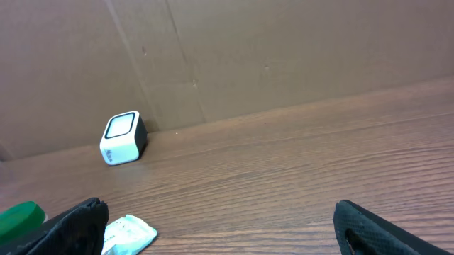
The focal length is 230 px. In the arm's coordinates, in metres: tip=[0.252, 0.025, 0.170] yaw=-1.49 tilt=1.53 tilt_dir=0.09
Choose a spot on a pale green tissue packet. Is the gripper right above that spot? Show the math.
Pale green tissue packet: at (130, 234)
Where the gripper would land: below the picture
Offset right in the picture ≈ -0.180 m
Offset up in the picture ≈ 0.146 m
Picture right, in the arm's axes = (cos(yaw), sin(yaw)) = (cos(-1.49), sin(-1.49)) = (0.081, -0.997)
Picture up, in the arm's axes = (-sin(yaw), cos(yaw)) = (0.997, 0.081)
Move = offset right × picture right + offset up × picture up = -0.180 × (0.081, -0.997) + 0.146 × (0.997, 0.081) = (0.131, 0.191) m
New position = tip + move = (0.252, 0.025) + (0.131, 0.191) = (0.383, 0.216) m
Length of the move = √(0.131² + 0.191²) = 0.232 m
Lined up (within 0.02 m)? 0.232 ≥ 0.02, so no
